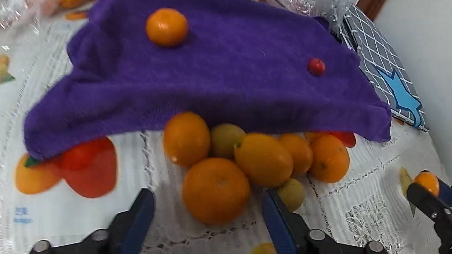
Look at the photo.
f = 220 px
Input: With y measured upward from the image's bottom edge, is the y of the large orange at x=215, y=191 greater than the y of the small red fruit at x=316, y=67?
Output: no
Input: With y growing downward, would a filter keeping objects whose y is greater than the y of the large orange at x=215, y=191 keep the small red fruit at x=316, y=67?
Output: no
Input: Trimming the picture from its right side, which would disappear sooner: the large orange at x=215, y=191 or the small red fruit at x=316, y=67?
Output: the small red fruit
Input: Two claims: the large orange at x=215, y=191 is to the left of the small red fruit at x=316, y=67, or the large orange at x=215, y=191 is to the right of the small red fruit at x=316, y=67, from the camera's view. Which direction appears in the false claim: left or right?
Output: right
